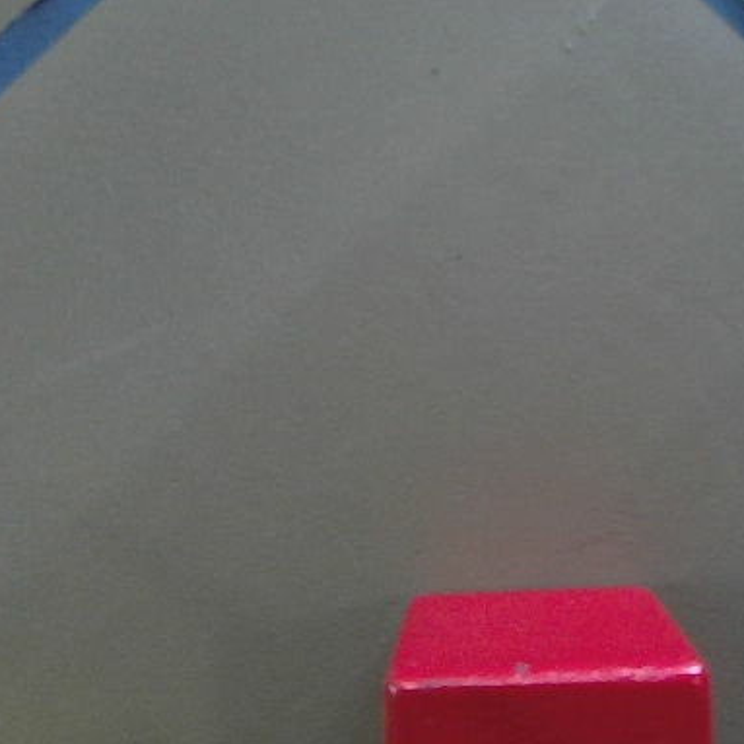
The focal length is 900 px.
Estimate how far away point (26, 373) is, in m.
0.182
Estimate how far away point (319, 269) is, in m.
0.185
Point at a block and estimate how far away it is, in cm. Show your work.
Location: (515, 682)
Opposite edges: (387, 680), (708, 680)
Size in pixels = 708 - 387 = 321 px
Physical size ≈ 4.7 cm
Distance = focal length · physical size / size in pixels = 900 · 4.7 / 321 = 13.2 cm
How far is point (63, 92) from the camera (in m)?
0.187
